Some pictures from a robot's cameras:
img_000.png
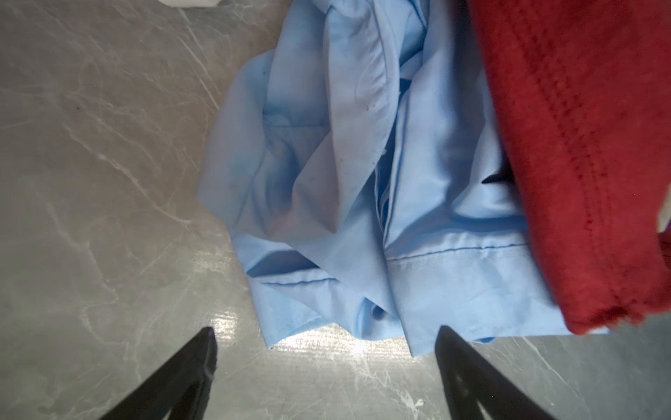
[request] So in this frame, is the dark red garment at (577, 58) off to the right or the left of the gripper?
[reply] right
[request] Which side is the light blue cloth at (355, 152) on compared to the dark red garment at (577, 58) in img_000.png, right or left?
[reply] left
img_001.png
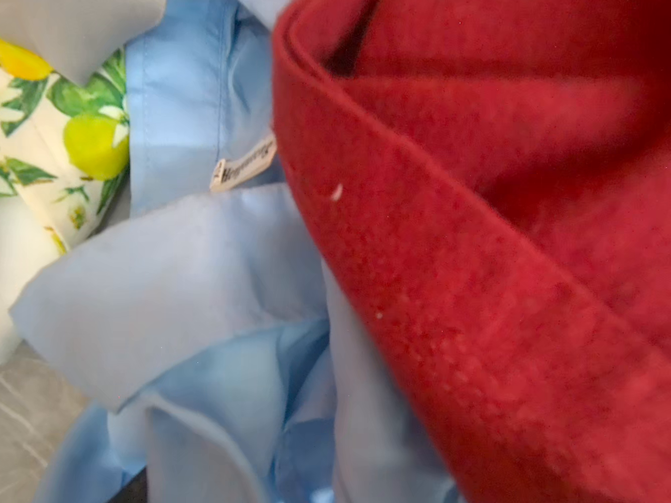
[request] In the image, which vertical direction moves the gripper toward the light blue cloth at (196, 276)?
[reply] up
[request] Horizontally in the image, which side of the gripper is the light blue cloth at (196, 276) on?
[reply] left
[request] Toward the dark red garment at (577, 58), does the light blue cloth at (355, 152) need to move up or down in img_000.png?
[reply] up
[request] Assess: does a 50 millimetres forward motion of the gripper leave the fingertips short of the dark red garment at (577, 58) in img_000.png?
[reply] no
